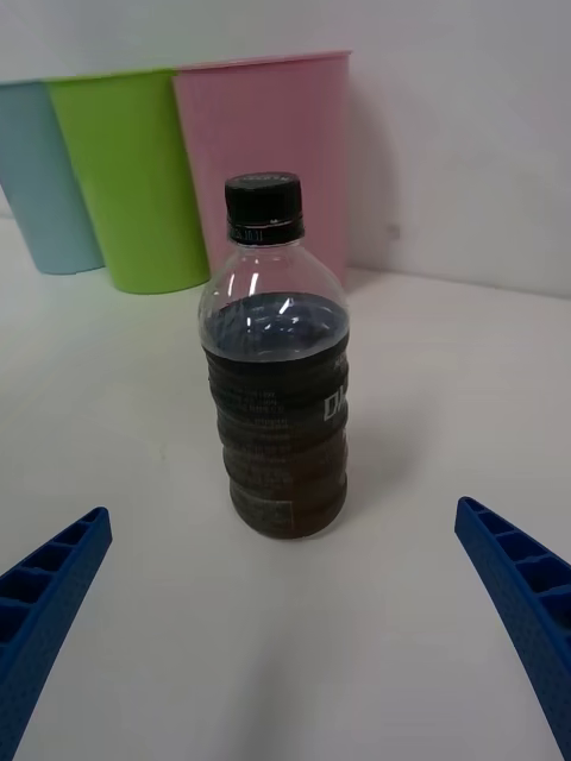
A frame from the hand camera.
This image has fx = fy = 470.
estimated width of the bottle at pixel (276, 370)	6.2 centimeters
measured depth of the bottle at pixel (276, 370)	19.2 centimeters
